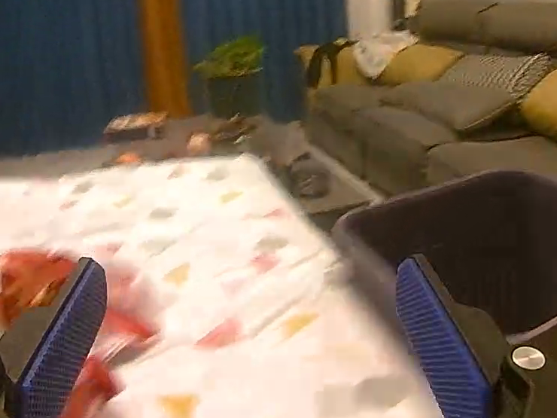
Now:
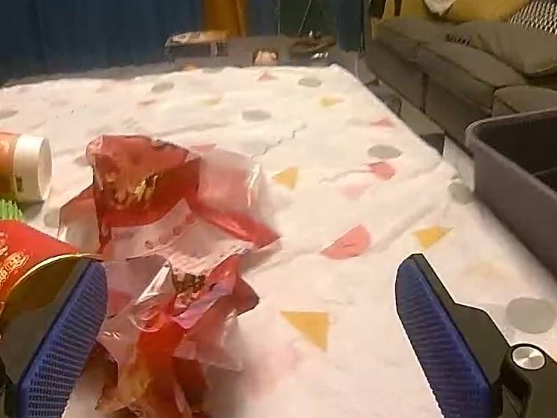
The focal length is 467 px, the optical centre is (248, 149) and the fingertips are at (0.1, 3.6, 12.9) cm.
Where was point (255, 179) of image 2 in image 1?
[137, 283]
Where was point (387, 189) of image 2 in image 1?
[266, 281]
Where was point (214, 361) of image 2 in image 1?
out of view
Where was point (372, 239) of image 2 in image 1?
[243, 329]
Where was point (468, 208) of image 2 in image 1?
[339, 293]
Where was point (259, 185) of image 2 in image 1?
[141, 288]
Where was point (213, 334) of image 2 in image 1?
[80, 415]
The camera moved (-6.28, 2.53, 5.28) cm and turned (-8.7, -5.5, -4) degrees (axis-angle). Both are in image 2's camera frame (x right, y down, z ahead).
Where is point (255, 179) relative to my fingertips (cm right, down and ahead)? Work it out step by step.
Same point in image 1: (137, 283)
Lens distortion: too large to triangulate
Depth: about 32.3 cm
Right of the camera = (x - centre x) * depth / focal length = (255 - 248) * 32.3 / 467 = 0.5 cm
Down from the camera = (y - centre y) * depth / focal length = (179 - 149) * 32.3 / 467 = 2.1 cm
From the fingertips = (right, down, depth) - fingertips = (0.5, 2.1, 32.3) - (0.1, 3.6, 12.9) = (0.4, -1.5, 19.4) cm
Between the fingers? no
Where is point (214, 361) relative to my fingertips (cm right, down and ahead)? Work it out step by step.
Same point in image 1: out of view, so can't triangulate
Depth: about 17.6 cm
Right of the camera: about -1.4 cm
Down from the camera: about 8.6 cm
From the fingertips = (right, down, depth) - fingertips = (-1.4, 8.6, 17.6) - (0.1, 3.6, 12.9) = (-1.5, 5.0, 4.7) cm
Between the fingers? no
